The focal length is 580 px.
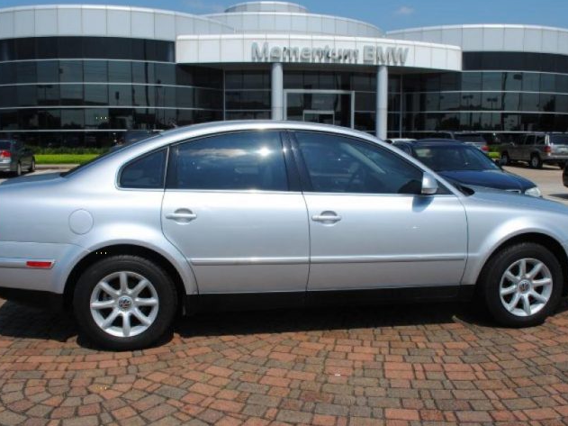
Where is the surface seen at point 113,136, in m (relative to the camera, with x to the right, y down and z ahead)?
(-9.36, -4.21, 31.54)

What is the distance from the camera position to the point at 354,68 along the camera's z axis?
3582 cm

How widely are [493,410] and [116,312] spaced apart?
268 centimetres

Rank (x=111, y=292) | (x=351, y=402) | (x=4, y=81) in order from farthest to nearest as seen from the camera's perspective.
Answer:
(x=4, y=81) → (x=111, y=292) → (x=351, y=402)

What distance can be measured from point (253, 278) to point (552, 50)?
39.3m

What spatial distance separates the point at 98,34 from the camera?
30.9m

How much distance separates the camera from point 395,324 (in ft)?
16.5

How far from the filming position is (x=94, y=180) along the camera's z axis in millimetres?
4385

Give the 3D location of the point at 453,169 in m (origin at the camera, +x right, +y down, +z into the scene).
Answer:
(2.96, -0.76, 10.13)

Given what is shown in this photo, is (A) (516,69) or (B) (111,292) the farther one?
(A) (516,69)

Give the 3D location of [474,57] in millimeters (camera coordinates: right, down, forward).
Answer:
(12273, -10019, 37129)

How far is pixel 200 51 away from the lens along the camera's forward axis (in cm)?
3263

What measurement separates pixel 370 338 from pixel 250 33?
99.5 feet

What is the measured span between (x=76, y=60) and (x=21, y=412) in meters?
30.6

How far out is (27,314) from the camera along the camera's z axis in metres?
5.29

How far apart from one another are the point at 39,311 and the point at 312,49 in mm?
29757

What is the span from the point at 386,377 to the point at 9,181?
3.39 meters

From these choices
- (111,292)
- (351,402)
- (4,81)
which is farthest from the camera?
(4,81)

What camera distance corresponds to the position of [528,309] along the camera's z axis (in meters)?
4.86

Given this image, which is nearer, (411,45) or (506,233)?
(506,233)

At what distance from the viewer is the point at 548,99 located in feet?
124

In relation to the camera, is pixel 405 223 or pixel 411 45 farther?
pixel 411 45

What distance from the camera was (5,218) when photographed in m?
4.30
